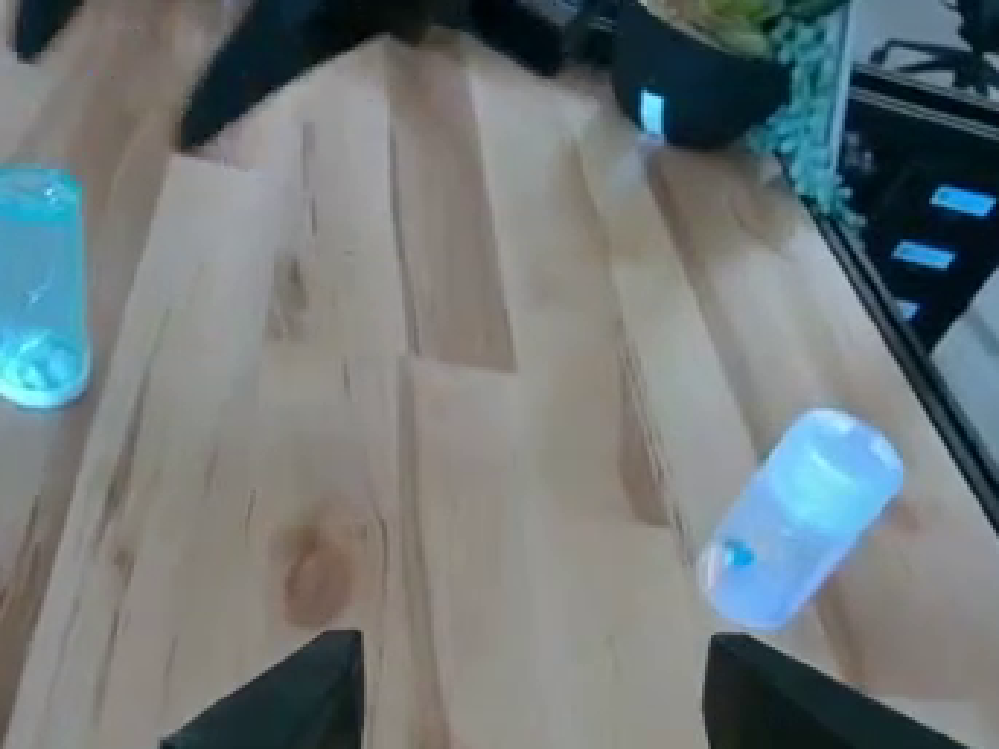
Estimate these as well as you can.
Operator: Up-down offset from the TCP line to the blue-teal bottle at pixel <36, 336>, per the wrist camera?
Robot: Up 1.5 centimetres.
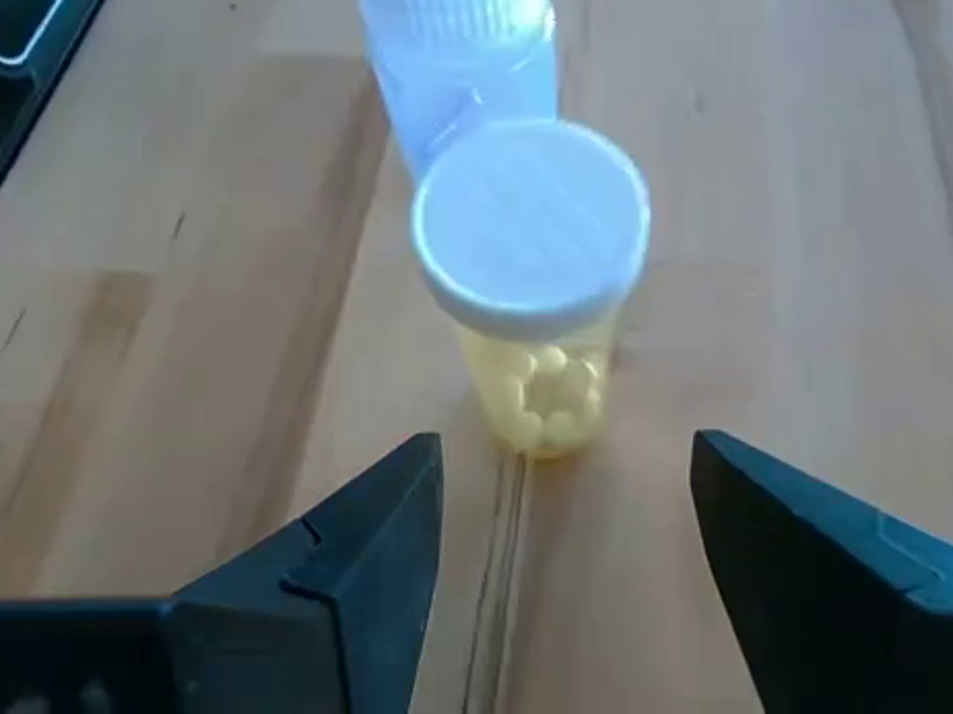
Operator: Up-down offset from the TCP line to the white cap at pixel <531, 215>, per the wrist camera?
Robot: Up 4.3 centimetres.
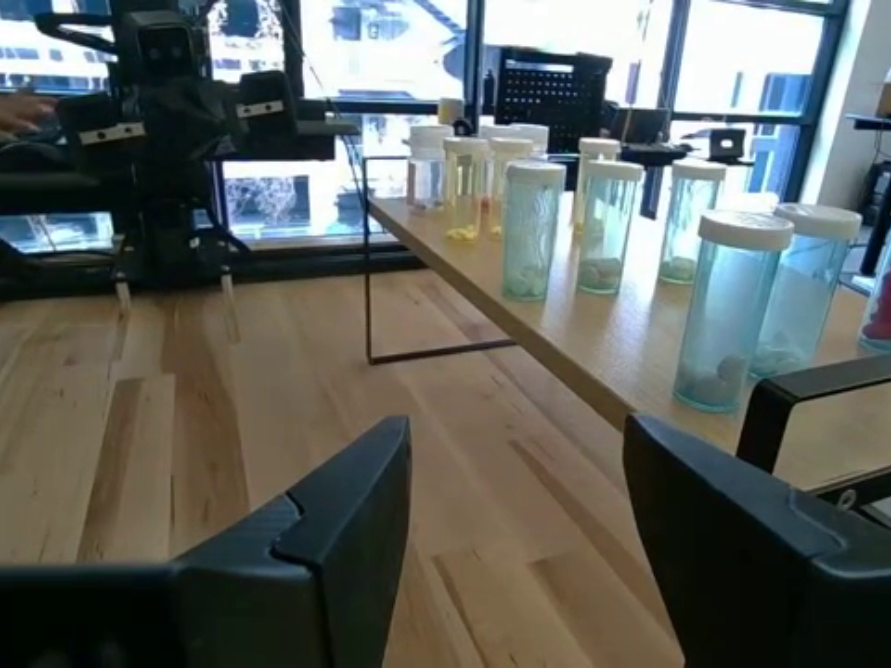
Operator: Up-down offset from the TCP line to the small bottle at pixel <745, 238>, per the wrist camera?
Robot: Up 1.7 centimetres.
